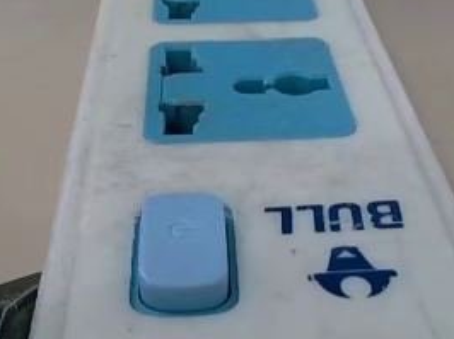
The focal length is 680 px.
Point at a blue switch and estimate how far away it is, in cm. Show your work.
Position in the image: (181, 256)
Endpoints: (135, 252), (229, 252)
Size in pixels = 229 - 135 = 94 px
Actual size ≈ 1.1 cm
Distance from the camera = focal length · actual size / size in pixels = 680 · 1.1 / 94 = 8.0 cm
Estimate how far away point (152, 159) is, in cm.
9.7
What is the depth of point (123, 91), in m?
0.113
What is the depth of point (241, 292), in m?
0.077
